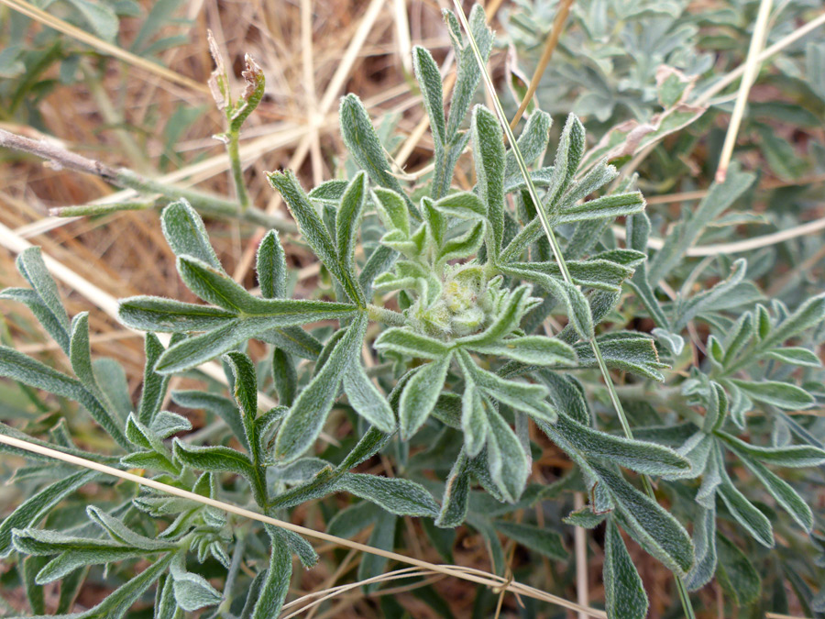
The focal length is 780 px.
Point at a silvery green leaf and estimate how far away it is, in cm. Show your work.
Position in the image: (73, 551)
Endpoints: (15, 546), (174, 549)
Size in the image = sqrt((174 - 15)**2 + (549 - 546)**2) = 159 px
True size ~ 2.6 cm
Depth = focal length * true size / size in the image = 780 * 2.6 / 159 = 12.8 cm
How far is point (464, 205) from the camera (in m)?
0.12
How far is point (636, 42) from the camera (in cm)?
21.8
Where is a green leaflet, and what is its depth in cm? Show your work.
Position in the image: (490, 173)
Endpoints: (481, 105), (494, 261)
Size in the image = sqrt((494 - 481)**2 + (261 - 105)**2) = 157 px
True size ~ 2.5 cm
Depth = focal length * true size / size in the image = 780 * 2.5 / 157 = 12.4 cm
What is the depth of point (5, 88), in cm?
21.8
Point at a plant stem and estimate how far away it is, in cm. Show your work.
Position in the image: (236, 170)
Endpoints: (230, 129), (245, 211)
Size in the image = sqrt((245 - 230)**2 + (211 - 129)**2) = 83 px
True size ~ 1.8 cm
Depth = focal length * true size / size in the image = 780 * 1.8 / 83 = 16.9 cm
